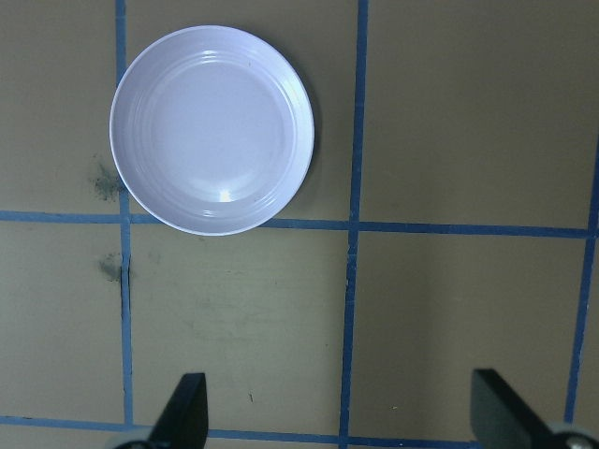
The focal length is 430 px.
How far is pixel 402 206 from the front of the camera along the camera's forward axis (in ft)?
1.443

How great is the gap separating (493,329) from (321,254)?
19.6 cm

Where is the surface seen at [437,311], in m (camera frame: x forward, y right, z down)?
(0.451, 0.138, 0.093)

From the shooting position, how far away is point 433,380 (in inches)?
18.13

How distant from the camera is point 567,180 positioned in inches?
16.91

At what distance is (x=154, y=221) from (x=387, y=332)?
10.64 inches

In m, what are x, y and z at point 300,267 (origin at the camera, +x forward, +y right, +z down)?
(0.452, -0.004, 0.047)

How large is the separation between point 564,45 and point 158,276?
1.535ft

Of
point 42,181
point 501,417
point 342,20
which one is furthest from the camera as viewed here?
point 42,181

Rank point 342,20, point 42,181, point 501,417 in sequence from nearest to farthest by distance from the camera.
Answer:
point 501,417 → point 342,20 → point 42,181

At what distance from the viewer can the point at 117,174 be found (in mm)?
449

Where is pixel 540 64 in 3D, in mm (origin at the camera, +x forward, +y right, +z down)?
(417, 228, -153)

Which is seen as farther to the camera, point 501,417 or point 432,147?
point 432,147

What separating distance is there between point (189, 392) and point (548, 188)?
0.419 m

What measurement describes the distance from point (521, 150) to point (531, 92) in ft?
0.185

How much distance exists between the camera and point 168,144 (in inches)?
17.27

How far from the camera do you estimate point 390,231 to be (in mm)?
444

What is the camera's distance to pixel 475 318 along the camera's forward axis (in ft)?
1.478

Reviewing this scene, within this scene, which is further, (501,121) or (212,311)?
(212,311)

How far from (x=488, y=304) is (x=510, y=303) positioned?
2.3cm

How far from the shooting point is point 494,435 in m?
0.127

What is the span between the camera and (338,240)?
0.447 m
